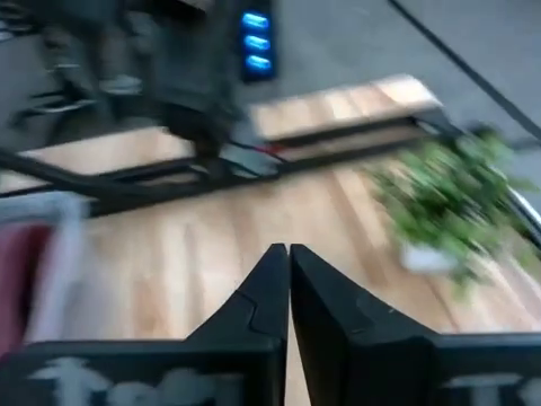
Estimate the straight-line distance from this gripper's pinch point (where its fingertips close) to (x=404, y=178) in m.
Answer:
0.31

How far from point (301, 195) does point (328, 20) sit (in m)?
2.61

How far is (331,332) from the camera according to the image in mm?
67

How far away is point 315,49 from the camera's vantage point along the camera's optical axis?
2.48 m

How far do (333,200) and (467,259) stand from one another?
7.84 inches

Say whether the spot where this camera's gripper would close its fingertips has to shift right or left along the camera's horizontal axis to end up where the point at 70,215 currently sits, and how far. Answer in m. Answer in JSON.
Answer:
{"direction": "left", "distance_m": 0.206}

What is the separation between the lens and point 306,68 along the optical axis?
91.79 inches

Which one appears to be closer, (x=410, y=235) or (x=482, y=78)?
(x=410, y=235)

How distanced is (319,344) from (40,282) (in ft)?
1.07

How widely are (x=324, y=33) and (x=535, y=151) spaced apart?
155.9 cm

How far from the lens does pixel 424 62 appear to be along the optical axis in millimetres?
2277

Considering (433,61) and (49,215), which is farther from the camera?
(433,61)

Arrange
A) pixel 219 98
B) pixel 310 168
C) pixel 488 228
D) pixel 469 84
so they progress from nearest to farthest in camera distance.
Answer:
pixel 488 228 → pixel 219 98 → pixel 310 168 → pixel 469 84

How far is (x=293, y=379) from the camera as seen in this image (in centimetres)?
38.1

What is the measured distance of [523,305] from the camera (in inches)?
16.36

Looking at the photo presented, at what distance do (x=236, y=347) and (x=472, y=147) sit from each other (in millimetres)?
408

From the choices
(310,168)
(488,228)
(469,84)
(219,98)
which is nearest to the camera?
(488,228)

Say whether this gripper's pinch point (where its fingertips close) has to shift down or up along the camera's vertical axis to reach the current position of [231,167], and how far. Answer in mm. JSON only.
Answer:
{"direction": "up", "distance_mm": 71}

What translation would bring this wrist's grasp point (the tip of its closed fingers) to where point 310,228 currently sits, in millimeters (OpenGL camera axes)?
(47, -16, -396)

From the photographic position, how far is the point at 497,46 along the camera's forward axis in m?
2.38

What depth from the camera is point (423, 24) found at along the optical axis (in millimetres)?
2642

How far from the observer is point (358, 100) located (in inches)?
26.61

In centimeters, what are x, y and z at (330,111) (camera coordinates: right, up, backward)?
(10.9, 16.6, -66.3)

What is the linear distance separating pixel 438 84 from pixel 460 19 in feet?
2.94

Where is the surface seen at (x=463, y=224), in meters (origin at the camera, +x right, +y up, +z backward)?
(0.185, -0.021, -0.353)

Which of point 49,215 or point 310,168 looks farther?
point 310,168

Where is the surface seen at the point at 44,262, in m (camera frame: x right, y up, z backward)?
(-0.208, -0.055, -0.328)
